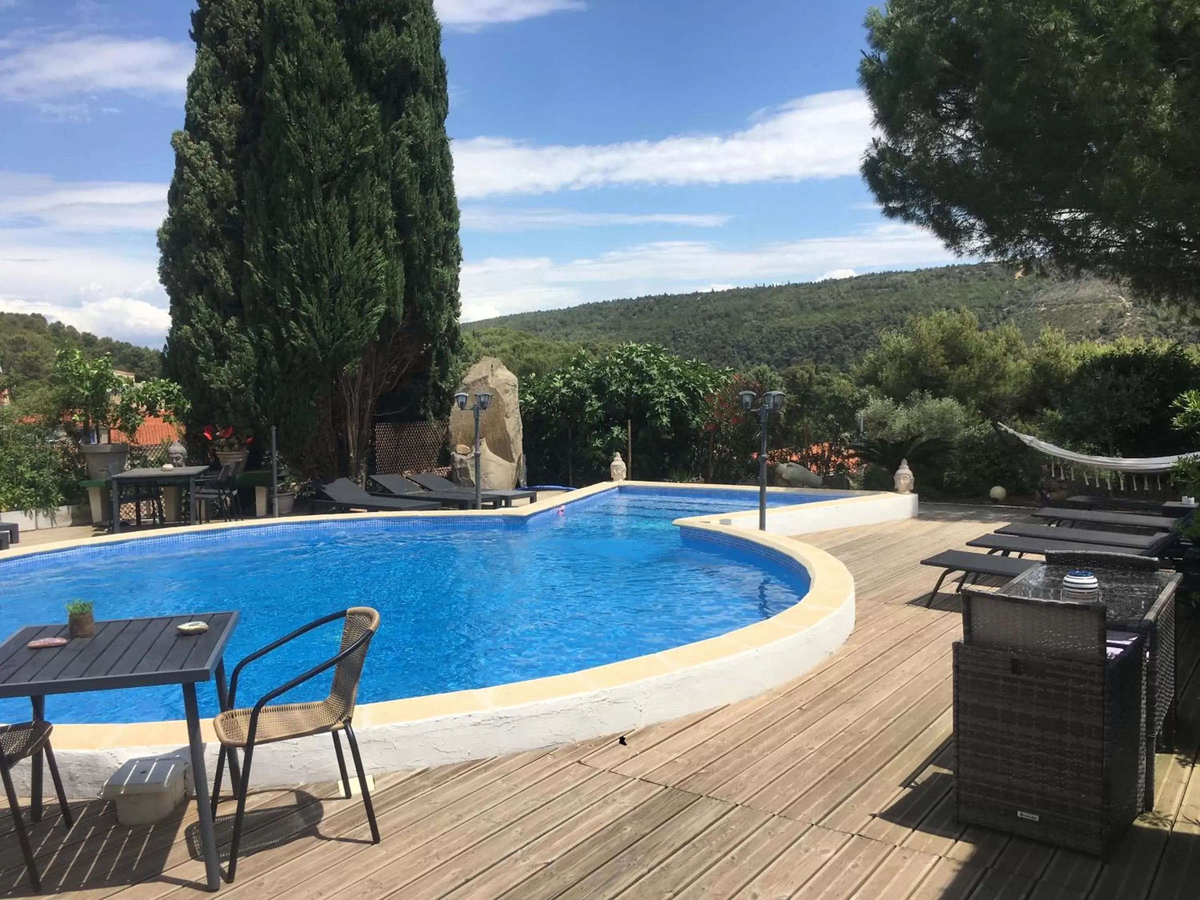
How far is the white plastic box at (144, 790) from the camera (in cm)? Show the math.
Endpoints: (102, 790), (186, 790)
Physical size ≈ 30.6 cm
Size in the image = 186 − 102 = 84 px
Focal length ≈ 790 px
Depth = focal length × physical size ÷ size in the image = 790 × 30.6 ÷ 84 = 287.8 cm
